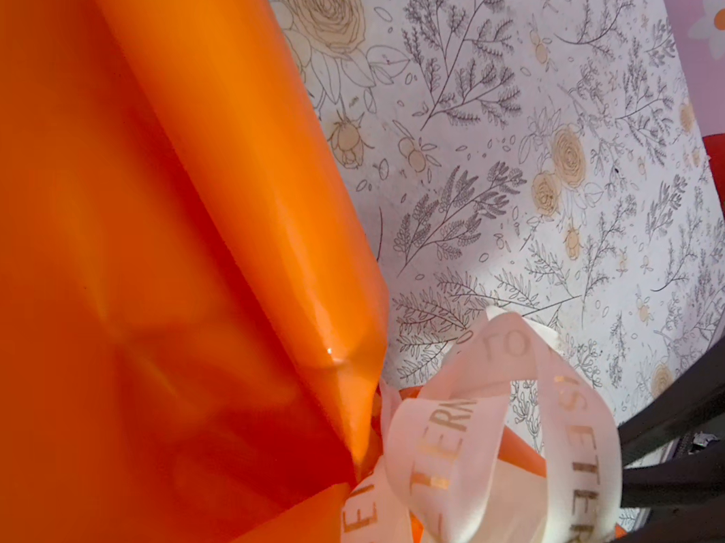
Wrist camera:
The spot at column 585, row 510 is how far from the camera (metres)? Format: JSON
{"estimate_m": 0.099}

distance the spot at column 315, row 241 and the spot at column 250, row 184
(in metres) Format: JSON
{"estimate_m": 0.018}

Report the depth value at the spot at column 250, row 184. (in metres) Format: JSON
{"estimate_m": 0.108}

Give the depth of the spot at column 411, row 199 relative to the camera. (in metres) Format: JSON
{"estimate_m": 0.226}

Estimate depth: the spot at column 637, row 62. (in metres) Format: JSON
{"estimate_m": 0.369}

Depth to the spot at column 508, row 203, please. (in metres) Format: JSON
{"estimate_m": 0.264}

